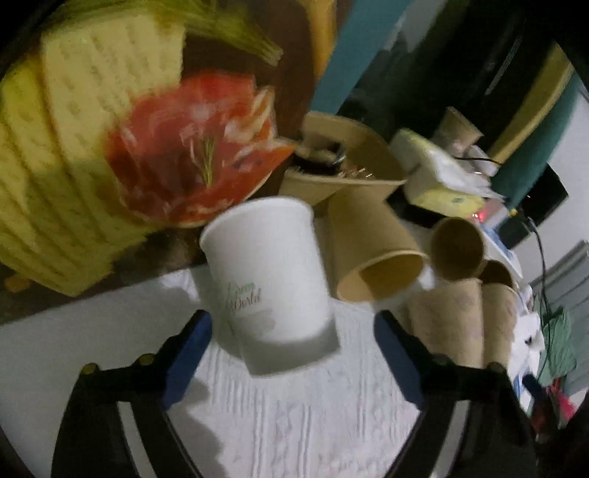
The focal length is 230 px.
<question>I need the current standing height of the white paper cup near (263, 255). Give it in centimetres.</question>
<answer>6.9</answer>
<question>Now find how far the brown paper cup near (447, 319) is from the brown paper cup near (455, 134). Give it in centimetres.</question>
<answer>32.2</answer>
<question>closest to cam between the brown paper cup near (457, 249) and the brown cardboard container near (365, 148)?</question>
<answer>brown paper cup</answer>
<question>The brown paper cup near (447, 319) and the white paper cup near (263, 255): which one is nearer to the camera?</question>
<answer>white paper cup</answer>
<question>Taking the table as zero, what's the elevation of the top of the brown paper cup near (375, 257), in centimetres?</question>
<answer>7.0</answer>
